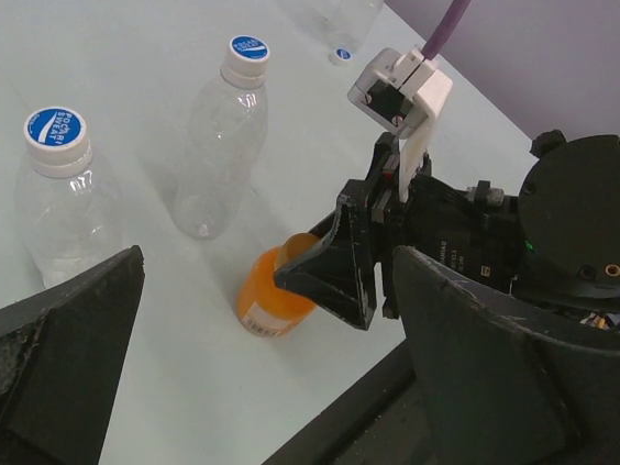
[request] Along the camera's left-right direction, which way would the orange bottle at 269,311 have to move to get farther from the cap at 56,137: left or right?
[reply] right
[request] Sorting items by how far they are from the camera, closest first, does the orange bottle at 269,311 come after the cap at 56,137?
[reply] yes
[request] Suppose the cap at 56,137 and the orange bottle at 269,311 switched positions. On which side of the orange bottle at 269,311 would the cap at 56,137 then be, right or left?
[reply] right
